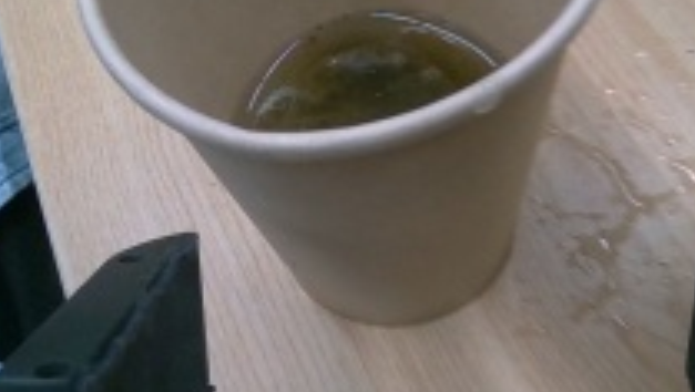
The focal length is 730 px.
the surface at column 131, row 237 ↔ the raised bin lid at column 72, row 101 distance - Not in view.
